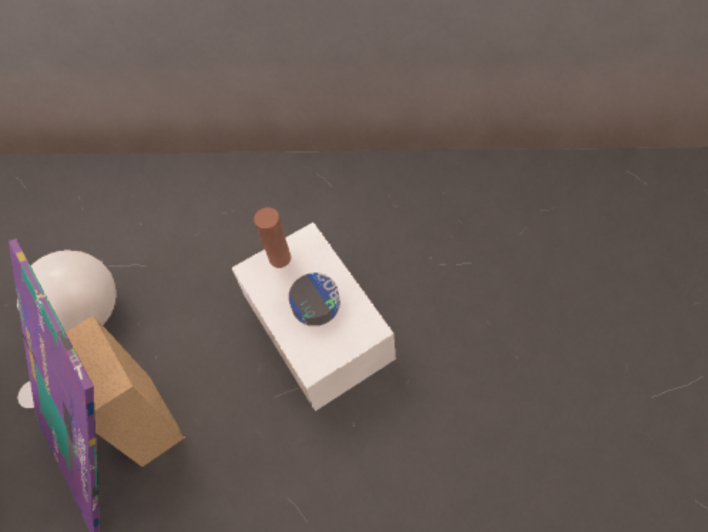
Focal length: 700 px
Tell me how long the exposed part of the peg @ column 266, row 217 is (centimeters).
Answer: 5.5 cm.
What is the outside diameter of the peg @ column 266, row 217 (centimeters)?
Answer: 1.7 cm.
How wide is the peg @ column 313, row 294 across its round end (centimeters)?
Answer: 3.5 cm.
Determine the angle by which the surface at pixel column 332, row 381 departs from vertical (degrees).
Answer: 1 deg.
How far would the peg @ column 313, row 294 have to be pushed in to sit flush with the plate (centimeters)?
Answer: 1.4 cm.
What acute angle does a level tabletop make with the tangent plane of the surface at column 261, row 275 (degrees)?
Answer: 0 deg.
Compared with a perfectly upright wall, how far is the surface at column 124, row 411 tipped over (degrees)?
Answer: 0 deg.
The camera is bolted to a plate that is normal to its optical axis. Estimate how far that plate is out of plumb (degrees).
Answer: 61 deg.
